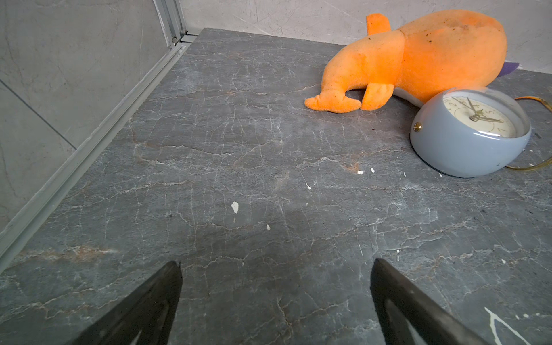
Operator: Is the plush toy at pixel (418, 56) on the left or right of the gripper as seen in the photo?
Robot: Right
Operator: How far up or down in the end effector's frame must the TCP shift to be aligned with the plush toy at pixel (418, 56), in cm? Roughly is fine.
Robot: 9cm up
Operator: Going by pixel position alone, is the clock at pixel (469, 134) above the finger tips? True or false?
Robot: True
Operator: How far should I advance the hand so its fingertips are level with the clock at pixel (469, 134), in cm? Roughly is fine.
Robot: 10cm
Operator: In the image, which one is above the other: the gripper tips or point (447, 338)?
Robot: The gripper tips
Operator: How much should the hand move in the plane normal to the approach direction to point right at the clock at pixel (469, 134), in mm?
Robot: 174mm to the right; 33mm up
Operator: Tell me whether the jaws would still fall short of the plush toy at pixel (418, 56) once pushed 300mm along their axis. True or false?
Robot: False
